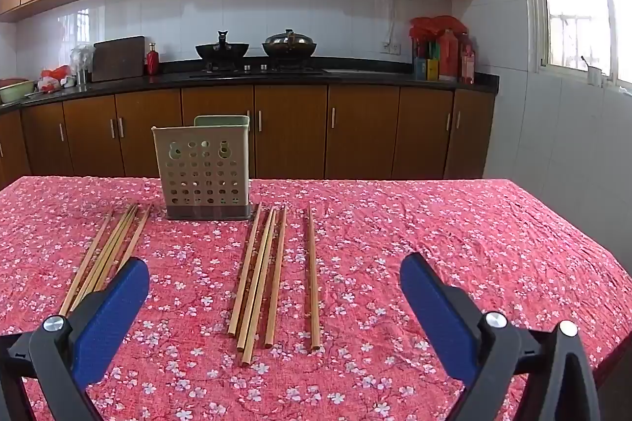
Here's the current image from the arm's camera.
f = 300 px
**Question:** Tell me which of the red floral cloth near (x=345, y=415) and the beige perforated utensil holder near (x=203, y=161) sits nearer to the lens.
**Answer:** The red floral cloth is closest.

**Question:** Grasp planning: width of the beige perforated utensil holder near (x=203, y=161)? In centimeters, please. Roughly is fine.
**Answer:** About 12 cm across.

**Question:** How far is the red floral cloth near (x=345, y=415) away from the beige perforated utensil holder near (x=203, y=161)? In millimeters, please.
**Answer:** roughly 327 mm

